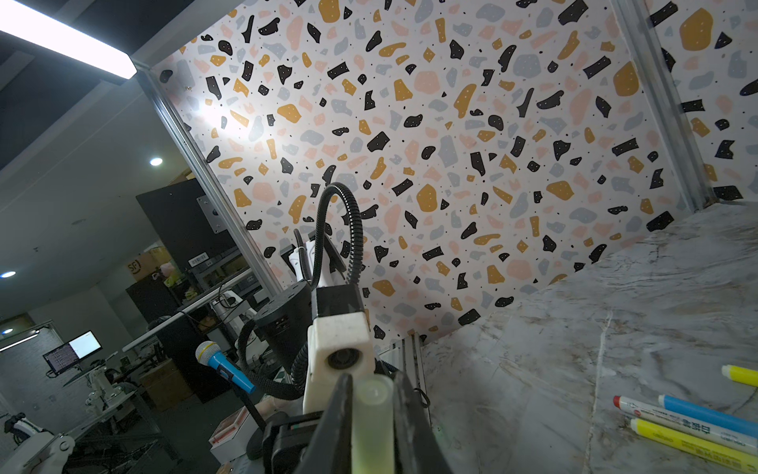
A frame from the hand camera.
Does the blue pen at (672, 403) have to shift right or left so it's in the horizontal middle of the photo?
left
If the robot moves its gripper to the left, does the gripper head away from the yellow pen at (640, 425)?
Yep
Which vertical direction in the image leads the gripper away from the blue pen at (672, 403)?
up
